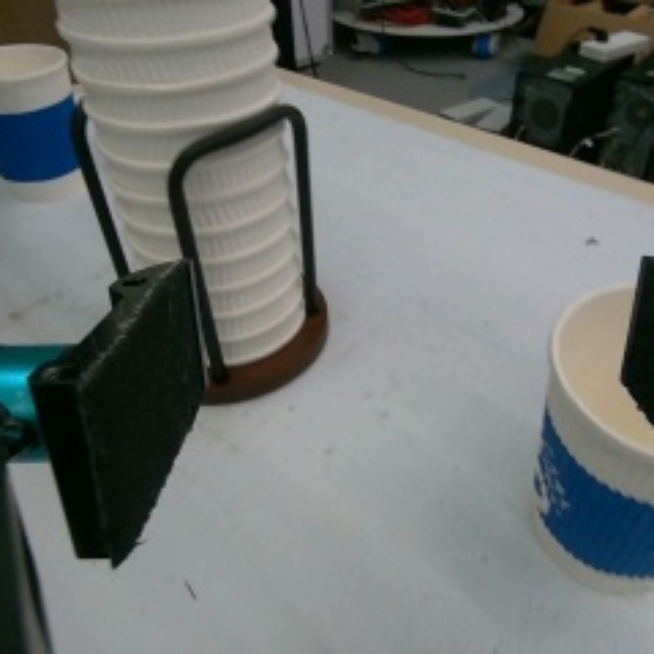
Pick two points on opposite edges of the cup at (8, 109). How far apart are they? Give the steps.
True size ≈ 11.2 cm
Edge pixels: (0, 46), (20, 197)
Apparent size = √((20 − 0)² + (197 − 46)²) = 152 px
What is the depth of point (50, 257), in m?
0.39
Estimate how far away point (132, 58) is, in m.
0.20
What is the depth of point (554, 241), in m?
0.39
